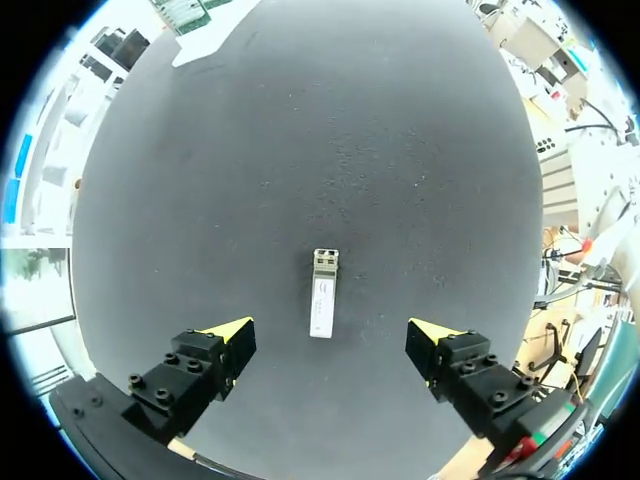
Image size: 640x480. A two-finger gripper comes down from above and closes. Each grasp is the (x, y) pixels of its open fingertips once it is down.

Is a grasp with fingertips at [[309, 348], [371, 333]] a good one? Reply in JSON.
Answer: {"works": false, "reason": "slips"}

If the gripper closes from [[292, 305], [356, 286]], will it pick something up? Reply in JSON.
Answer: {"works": true}

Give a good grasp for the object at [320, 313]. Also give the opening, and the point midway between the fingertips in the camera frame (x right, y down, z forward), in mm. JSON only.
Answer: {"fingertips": [[295, 292], [353, 295]], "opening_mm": 36, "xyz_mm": [-4, 31, 130]}

